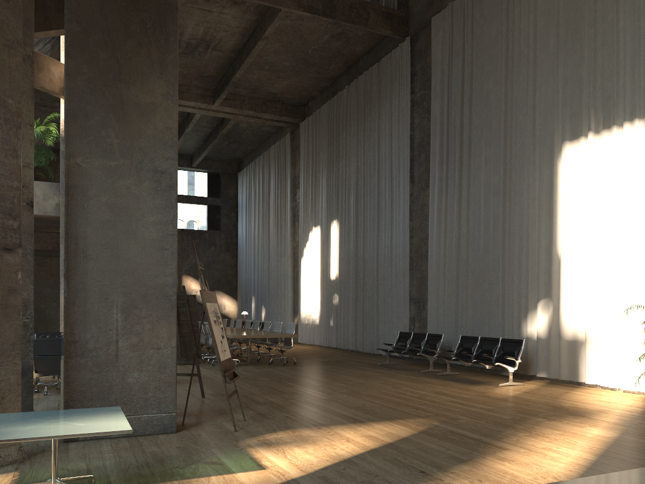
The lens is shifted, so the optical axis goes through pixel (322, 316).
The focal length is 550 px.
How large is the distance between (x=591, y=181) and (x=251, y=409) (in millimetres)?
6998

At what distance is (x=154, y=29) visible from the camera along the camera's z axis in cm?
576

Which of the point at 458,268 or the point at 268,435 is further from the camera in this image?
the point at 458,268

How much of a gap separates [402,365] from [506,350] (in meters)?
3.64

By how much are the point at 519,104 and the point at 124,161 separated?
28.2 feet

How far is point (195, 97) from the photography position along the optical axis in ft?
65.6

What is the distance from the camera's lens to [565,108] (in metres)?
10.1

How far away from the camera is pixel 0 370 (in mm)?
4618

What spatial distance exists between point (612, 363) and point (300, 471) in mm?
6876

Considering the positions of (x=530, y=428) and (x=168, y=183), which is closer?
(x=168, y=183)

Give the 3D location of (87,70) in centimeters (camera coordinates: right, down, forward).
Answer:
(-234, -245, 550)

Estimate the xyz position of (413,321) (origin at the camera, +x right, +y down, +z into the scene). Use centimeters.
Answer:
(245, 11, 1487)

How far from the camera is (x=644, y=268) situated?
8711mm

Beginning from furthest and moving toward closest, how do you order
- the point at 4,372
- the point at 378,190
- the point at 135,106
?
the point at 378,190
the point at 135,106
the point at 4,372

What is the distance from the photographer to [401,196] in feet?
49.6

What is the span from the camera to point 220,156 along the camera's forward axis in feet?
94.9

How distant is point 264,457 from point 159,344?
177 cm

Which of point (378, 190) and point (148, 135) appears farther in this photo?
point (378, 190)

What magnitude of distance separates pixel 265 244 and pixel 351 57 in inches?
394

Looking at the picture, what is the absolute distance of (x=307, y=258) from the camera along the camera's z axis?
21.0 m

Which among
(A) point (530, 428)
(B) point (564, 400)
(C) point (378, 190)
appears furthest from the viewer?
(C) point (378, 190)

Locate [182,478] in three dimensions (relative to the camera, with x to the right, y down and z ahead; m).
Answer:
(-1.10, 1.26, 4.33)

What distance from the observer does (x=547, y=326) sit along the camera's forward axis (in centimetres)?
1052
